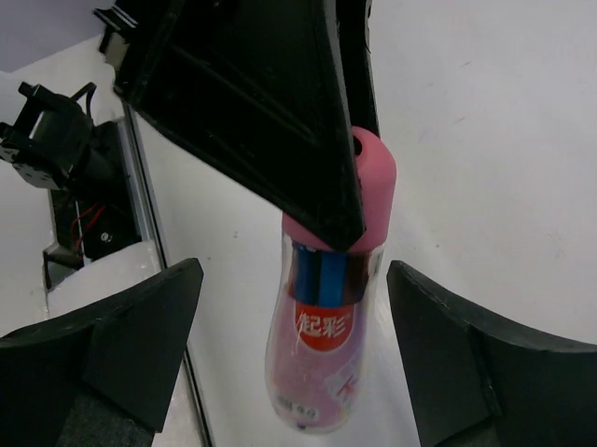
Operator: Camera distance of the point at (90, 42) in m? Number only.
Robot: 0.595
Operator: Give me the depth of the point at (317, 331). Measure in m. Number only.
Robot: 0.149
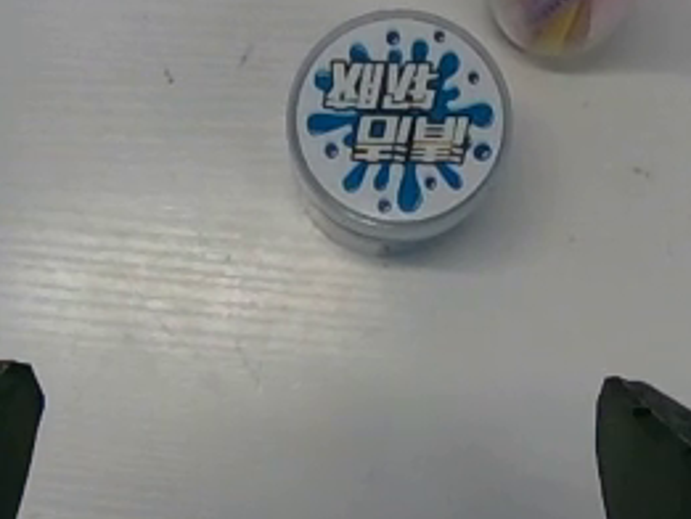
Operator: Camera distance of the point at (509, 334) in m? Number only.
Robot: 0.354
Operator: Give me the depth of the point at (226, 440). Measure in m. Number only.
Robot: 0.349
